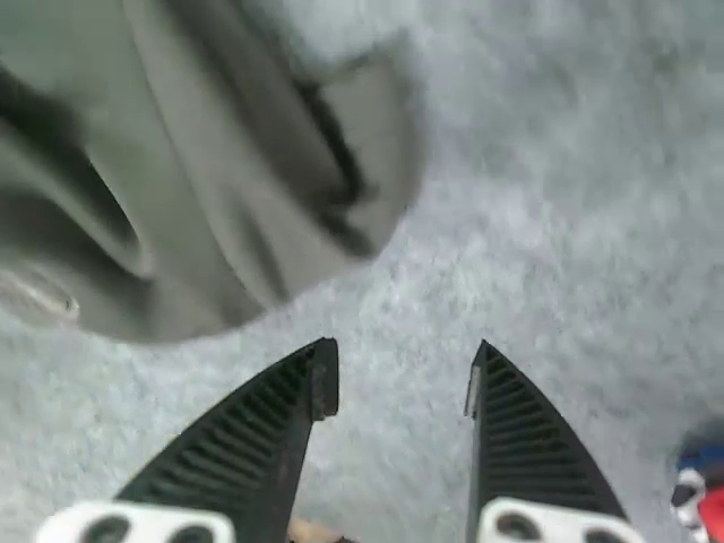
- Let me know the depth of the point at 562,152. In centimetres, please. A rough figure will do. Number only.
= 15
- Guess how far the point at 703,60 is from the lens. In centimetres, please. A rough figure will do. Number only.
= 13
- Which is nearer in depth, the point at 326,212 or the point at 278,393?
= point at 278,393
